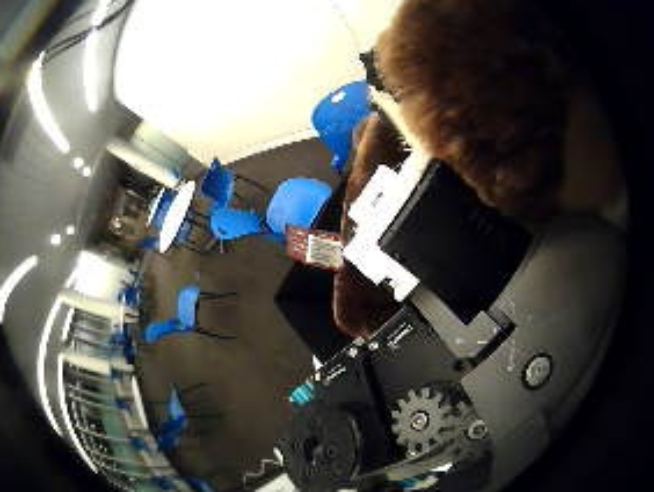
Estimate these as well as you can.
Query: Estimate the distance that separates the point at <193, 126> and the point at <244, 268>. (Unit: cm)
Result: 286.1 centimetres
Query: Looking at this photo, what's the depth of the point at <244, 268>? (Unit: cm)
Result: 188.7 centimetres
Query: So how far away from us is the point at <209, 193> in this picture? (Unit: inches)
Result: 53.6 inches
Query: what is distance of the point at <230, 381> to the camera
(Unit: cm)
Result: 146.6 centimetres
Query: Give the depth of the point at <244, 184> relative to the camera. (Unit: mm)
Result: 2551 millimetres
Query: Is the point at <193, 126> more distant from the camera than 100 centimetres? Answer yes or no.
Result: yes
